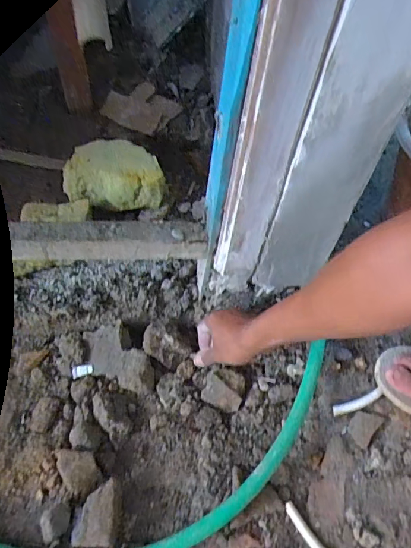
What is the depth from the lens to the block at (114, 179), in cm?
72.8
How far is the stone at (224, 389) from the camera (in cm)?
53.7
